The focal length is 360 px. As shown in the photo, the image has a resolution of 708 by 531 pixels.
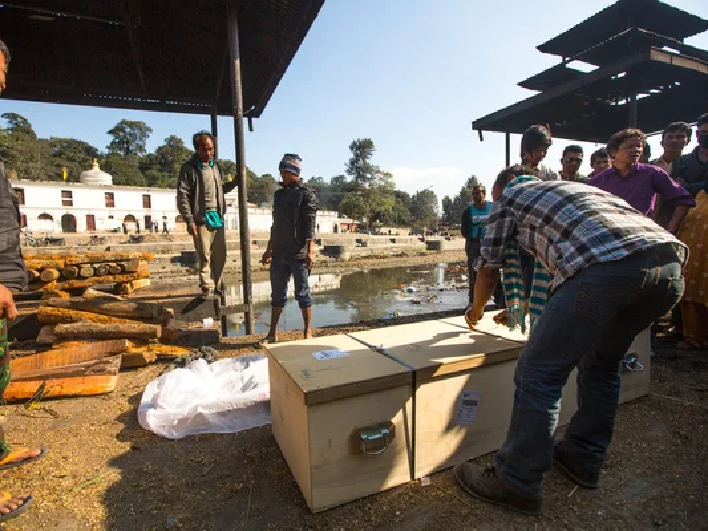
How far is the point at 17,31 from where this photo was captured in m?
4.63

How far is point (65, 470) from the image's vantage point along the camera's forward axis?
75.4 inches

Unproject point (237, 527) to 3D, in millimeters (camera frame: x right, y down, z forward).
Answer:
(-522, 1166, 1557)

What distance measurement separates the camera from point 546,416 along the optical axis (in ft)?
5.05

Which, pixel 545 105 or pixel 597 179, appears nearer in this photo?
pixel 597 179

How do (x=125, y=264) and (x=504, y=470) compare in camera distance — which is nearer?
(x=504, y=470)

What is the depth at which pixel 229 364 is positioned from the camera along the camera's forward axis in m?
3.05

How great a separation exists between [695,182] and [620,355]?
3671 millimetres

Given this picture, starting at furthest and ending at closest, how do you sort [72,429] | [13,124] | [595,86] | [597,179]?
[13,124] → [595,86] → [597,179] → [72,429]

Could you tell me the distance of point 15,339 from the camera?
384 cm

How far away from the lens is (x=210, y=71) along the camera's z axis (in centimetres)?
582

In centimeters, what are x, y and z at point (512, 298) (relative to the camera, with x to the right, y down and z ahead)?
(91, 19, 212)

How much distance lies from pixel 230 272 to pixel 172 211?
95.6 ft

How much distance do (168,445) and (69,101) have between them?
660 cm

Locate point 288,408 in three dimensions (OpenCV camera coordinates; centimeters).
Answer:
(-33, 73, 180)

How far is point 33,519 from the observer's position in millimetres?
1580

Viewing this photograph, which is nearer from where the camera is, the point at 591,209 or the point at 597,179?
the point at 591,209

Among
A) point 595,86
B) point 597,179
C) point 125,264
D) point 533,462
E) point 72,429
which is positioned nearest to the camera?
point 533,462

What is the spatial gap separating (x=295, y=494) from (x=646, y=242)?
1931mm

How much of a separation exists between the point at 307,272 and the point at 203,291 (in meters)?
1.51

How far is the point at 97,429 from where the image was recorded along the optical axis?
234 cm

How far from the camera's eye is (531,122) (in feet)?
29.6

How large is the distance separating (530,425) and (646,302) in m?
0.72
